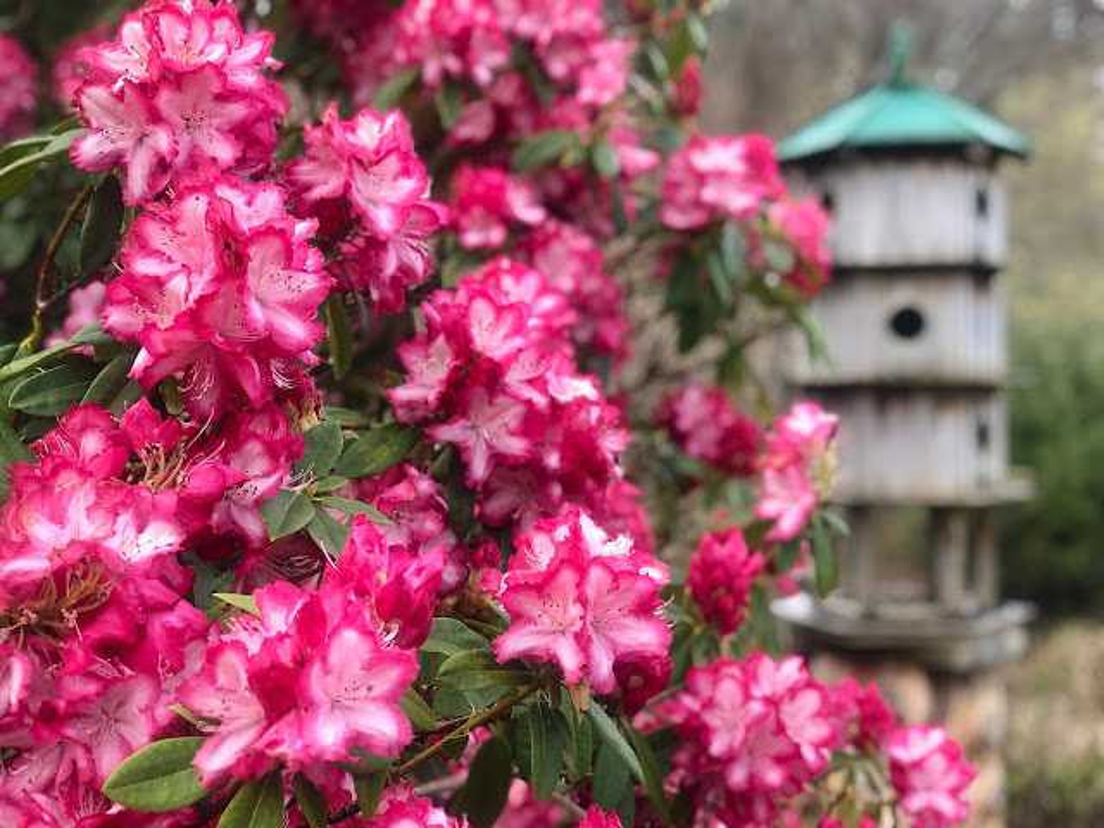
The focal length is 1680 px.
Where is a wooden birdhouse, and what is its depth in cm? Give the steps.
Pixel: (915, 357)
Edges: (899, 62), (930, 642)
Apparent size = sqrt((930 - 899)^2 + (642 - 62)^2) = 581 px
Real size ≈ 99.9 cm
Depth = focal length * real size / apparent size = 1680 * 99.9 / 581 = 288.9 cm
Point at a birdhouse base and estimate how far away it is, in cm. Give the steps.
Pixel: (909, 632)
Edges: (775, 614), (1027, 642)
Apparent size = sqrt((1027 - 775)^2 + (642 - 614)^2) = 254 px
Real size ≈ 44.1 cm
Depth = focal length * real size / apparent size = 1680 * 44.1 / 254 = 291.7 cm
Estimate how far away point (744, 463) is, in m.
2.28
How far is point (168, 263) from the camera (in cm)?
150.6
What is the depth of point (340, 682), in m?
1.41
